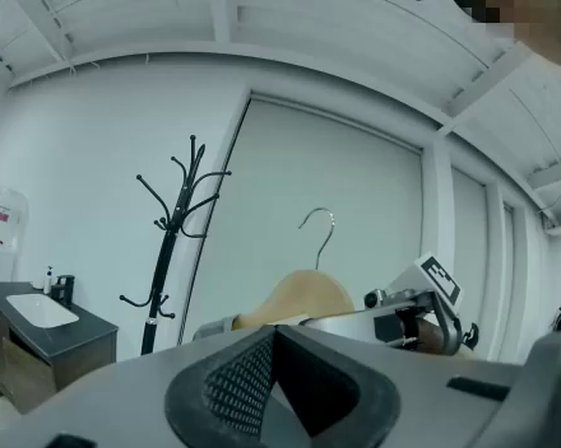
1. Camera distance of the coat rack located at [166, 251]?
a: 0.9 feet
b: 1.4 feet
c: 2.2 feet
c: 2.2 feet
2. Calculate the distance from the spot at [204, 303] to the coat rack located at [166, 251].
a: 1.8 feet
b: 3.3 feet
a: 1.8 feet
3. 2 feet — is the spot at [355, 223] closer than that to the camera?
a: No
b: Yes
a: No
